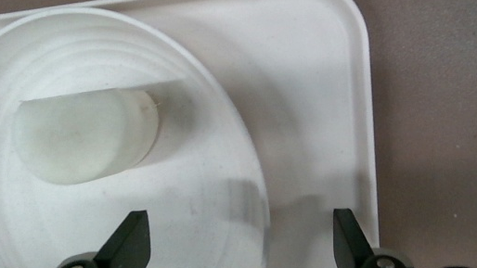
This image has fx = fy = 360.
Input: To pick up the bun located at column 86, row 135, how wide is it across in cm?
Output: 3.9 centimetres
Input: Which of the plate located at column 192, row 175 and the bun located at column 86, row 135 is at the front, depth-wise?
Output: the bun
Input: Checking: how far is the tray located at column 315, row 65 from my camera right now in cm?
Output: 17.1 centimetres
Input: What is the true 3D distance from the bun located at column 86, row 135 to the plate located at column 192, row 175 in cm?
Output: 5.9 centimetres
